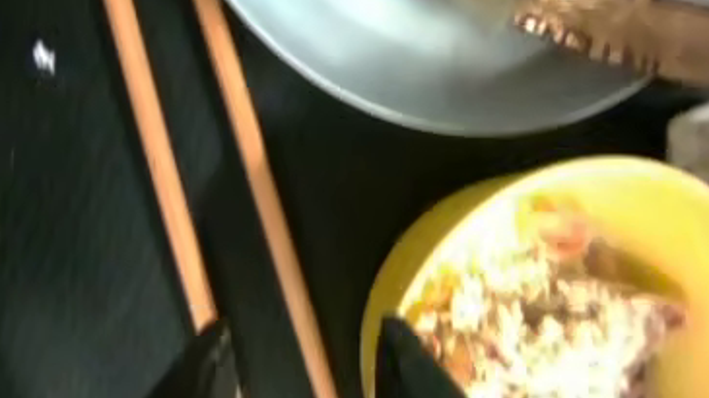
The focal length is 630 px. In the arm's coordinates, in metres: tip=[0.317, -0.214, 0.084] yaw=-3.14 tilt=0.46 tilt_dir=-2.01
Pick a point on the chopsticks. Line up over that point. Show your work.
Chopsticks: at (125, 68)
Where the gripper would land: (241, 230)
Gap right in the image ~ -0.033 m
Gap up in the image ~ 0.046 m
Image right, in the arm's axes = (cos(yaw), sin(yaw)) = (cos(-3.14), sin(-3.14)) = (-1.000, -0.002)
Image up, in the arm's axes = (-sin(yaw), cos(yaw)) = (0.002, -1.000)
Move = gap right * image right + gap up * image up = -0.033 * (-1.000, -0.002) + 0.046 * (0.002, -1.000) = (0.033, -0.046) m
New position = tip + move = (0.317, -0.214) + (0.033, -0.046) = (0.350, -0.260) m
Length of the move = sqrt(0.033**2 + (-0.046)**2) = 0.057 m
Already lined up (within 0.02 m)? 0.057 >= 0.02, so no
